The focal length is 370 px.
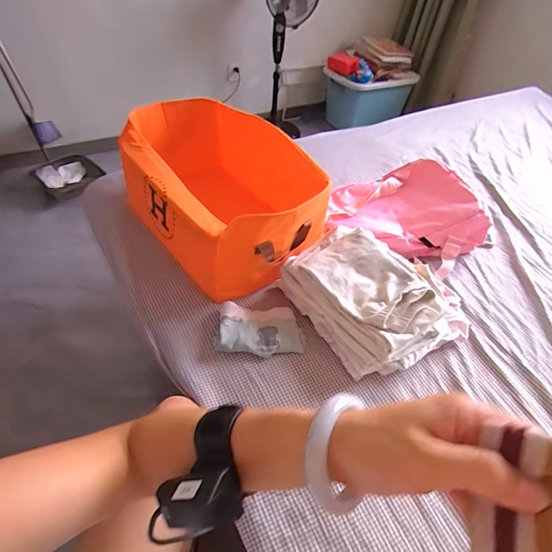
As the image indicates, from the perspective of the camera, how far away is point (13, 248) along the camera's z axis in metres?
1.347

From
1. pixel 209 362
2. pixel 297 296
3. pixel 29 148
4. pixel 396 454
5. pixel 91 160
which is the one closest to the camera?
pixel 396 454

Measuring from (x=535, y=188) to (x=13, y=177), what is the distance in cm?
186.9

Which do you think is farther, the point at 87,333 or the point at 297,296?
the point at 87,333

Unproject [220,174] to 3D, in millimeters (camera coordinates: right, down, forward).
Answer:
(-142, -260, 955)

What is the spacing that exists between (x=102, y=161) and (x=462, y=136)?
1493 mm

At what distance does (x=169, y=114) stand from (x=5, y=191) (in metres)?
1.075

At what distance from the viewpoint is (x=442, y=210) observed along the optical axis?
816 mm

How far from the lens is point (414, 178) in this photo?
3.002 feet

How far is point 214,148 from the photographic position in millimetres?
910

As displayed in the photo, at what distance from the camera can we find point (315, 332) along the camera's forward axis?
68.8 cm

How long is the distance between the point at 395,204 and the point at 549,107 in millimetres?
1121

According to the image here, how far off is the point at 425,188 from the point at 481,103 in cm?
87.1

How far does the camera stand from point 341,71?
2.099 meters

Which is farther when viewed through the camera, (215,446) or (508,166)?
(508,166)

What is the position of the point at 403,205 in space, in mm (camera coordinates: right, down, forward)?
(300, -165, 876)

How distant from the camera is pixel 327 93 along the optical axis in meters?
2.211

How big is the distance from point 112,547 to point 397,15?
283.4 centimetres

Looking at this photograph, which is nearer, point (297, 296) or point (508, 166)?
point (297, 296)

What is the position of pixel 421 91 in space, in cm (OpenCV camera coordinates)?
(91.8, -116.3, 235.0)

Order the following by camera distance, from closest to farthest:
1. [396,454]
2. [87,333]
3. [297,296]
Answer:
1. [396,454]
2. [297,296]
3. [87,333]

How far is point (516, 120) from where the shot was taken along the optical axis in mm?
1375

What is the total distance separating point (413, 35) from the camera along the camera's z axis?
233.6 cm
